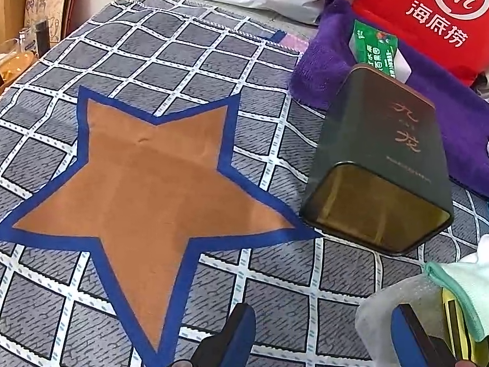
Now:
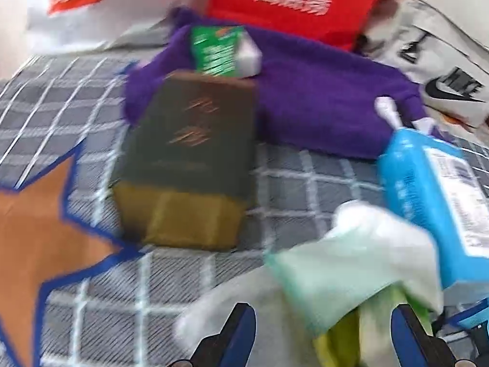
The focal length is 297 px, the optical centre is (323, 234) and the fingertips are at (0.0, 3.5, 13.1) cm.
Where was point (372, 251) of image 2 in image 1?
out of view
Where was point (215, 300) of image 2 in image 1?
[388, 298]
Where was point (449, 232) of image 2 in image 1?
out of view
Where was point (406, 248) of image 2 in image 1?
out of view
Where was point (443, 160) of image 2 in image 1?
out of view
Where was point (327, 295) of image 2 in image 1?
[486, 313]
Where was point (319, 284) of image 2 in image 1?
[482, 302]
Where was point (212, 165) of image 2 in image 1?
[428, 174]
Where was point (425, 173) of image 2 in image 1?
out of view
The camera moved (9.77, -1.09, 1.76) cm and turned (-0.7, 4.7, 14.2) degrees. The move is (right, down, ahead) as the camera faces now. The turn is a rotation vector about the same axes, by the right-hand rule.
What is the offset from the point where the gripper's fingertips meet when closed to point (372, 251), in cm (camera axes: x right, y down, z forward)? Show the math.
Same point in image 1: out of view, so can't triangulate
Depth by eye ~ 17.1 cm
Right of the camera = (x - centre x) * depth / focal length = (372 - 323) * 17.1 / 297 = 2.8 cm
Down from the camera = (y - centre y) * depth / focal length = (251 - 234) * 17.1 / 297 = 1.0 cm
From the fingertips = (right, down, depth) - fingertips = (2.8, 1.0, 17.1) - (0.0, 3.5, 13.1) = (2.8, -2.5, 4.0) cm
If I closed now, would that point be between the fingertips? no
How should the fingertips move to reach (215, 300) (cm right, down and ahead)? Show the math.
Same point in image 1: (388, 298)
Lens distortion: small
Corrected for the turn = (388, 298) rotated by (0.7, -4.7, -14.2) degrees = (376, 279)
Parallax in x = 376 - 215 = 161 px
Pixels from centre = 376 - 323 = 53 px
Depth = (focal length * move right - pixels from centre * move ahead) / parallax = (297 * 9.77 - 53 * 1.76) / 161 = (2901.69 - 93.28) / 161 = 2808.41 / 161 = 17.4 cm
Right of the camera ~ -6.7 cm
Down from the camera ~ 4.1 cm
From the fingertips = (right, down, depth) - fingertips = (-6.7, 4.1, 17.4) - (0.0, 3.5, 13.1) = (-6.7, 0.6, 4.3) cm
If I closed now, would that point be between the fingertips? no
